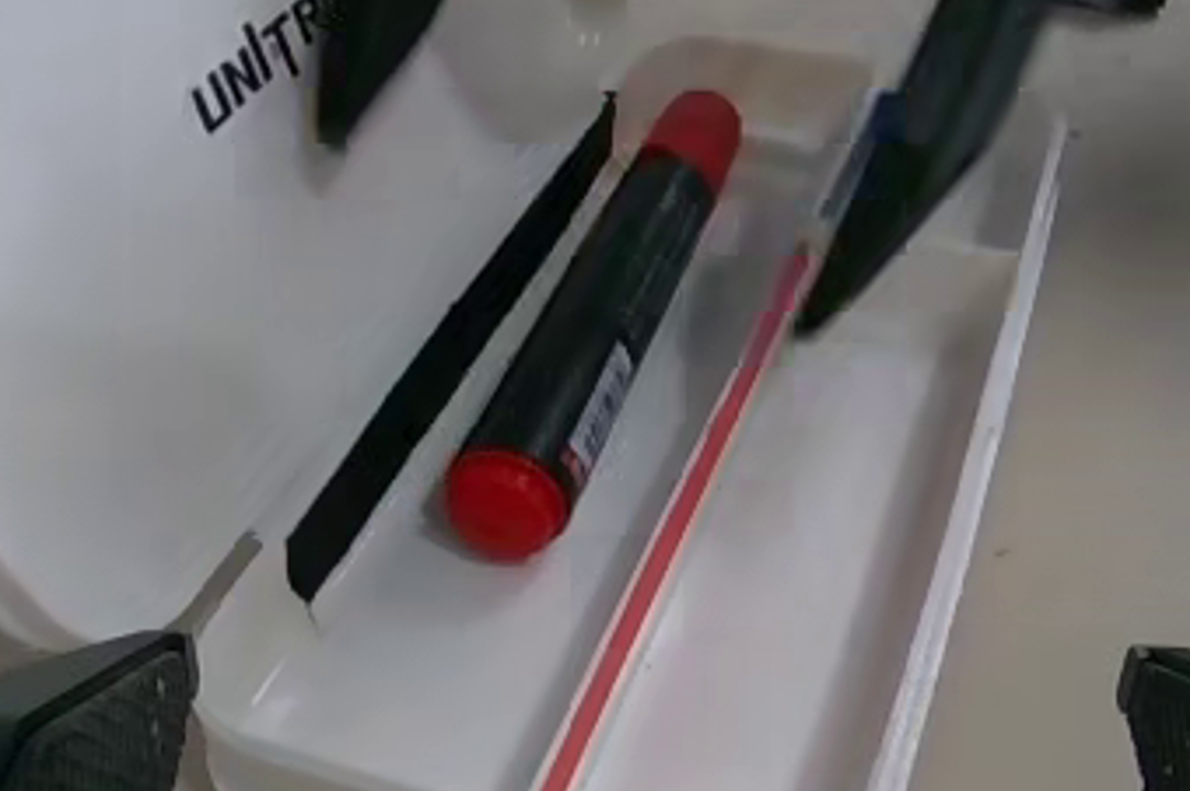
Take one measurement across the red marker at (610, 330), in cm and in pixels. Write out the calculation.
Real size: about 1.7 cm
Edges: (550, 300), (644, 347)
Size in the image = sqrt((644 - 550)^2 + (347 - 300)^2) = 105 px
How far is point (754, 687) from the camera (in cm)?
19.2
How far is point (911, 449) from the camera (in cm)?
22.1
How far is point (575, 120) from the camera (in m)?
0.278
